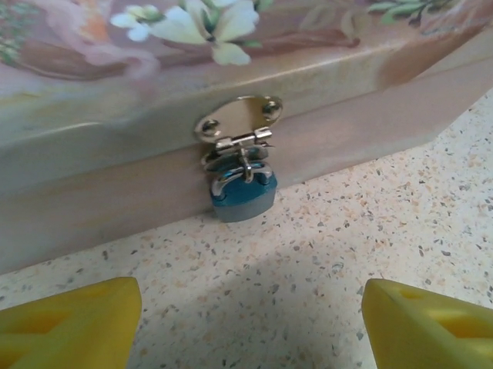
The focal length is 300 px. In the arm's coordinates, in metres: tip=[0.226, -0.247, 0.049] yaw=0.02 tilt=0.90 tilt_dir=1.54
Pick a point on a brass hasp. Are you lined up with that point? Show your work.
Brass hasp: at (237, 126)
Going straight down, the gripper lands at: (246, 301)
Error right in the picture ~ -0.005 m
Error up in the picture ~ 0.038 m
Picture right, in the arm's axes = (cos(yaw), sin(yaw)) = (cos(0.02), sin(0.02)) = (1.000, 0.020)
Picture up, in the arm's axes = (-sin(yaw), cos(yaw)) = (-0.020, 1.000)
Move = error right * picture right + error up * picture up = -0.005 * (1.000, 0.020) + 0.038 * (-0.020, 1.000) = (-0.006, 0.038) m
New position = tip + move = (0.226, -0.247) + (-0.006, 0.038) = (0.220, -0.209) m
Length of the move = sqrt((-0.006)**2 + 0.038**2) = 0.038 m
Lined up (within 0.02 m)? 0.038 >= 0.02, so no
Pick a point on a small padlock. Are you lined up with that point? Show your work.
Small padlock: at (243, 197)
Going straight down, the gripper lands at: (246, 301)
Error right in the picture ~ -0.002 m
Error up in the picture ~ 0.035 m
Picture right, in the arm's axes = (cos(yaw), sin(yaw)) = (cos(0.02), sin(0.02)) = (1.000, 0.020)
Picture up, in the arm's axes = (-sin(yaw), cos(yaw)) = (-0.020, 1.000)
Move = error right * picture right + error up * picture up = -0.002 * (1.000, 0.020) + 0.035 * (-0.020, 1.000) = (-0.003, 0.035) m
New position = tip + move = (0.226, -0.247) + (-0.003, 0.035) = (0.223, -0.212) m
Length of the move = sqrt((-0.003)**2 + 0.035**2) = 0.035 m
Lined up (within 0.02 m)? 0.035 >= 0.02, so no
